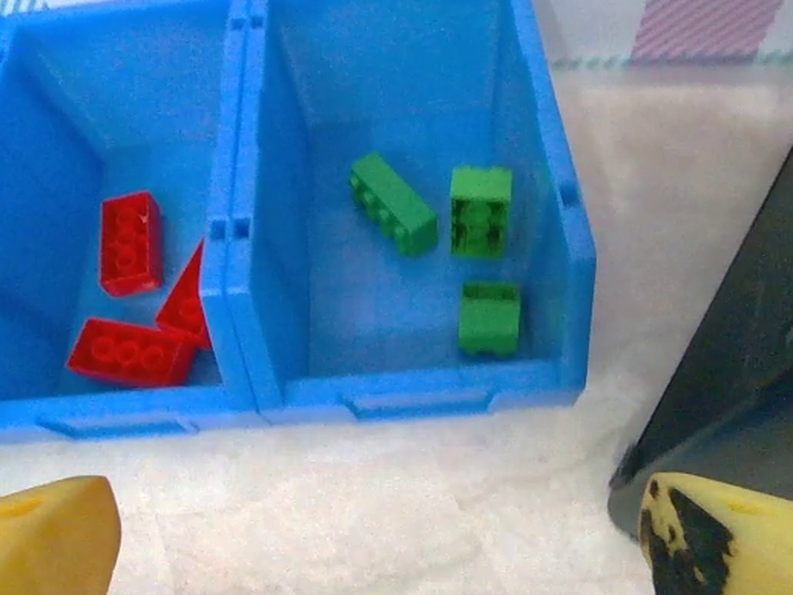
**How far to go forward till I'm level with the green brick at [490, 304]? Measure in metres.**
0.215

**How big is the sideways gap from the hand to the red lego at [132, 216], and which way? Measure in metres. Positive means right.**
-0.155

**Robot, how far forward along the approach axis is the green lego at [404, 216] from your fingertips? Measure in metres.**
0.265

**Would the red lego at [132, 216] remain out ahead of the end effector after it moves 0.39 meters forward? True or false?**
False

**Sideways, where's the green brick at [490, 304] compared to the fingertips? Measure in metres. Use signs: + is right.**
0.062

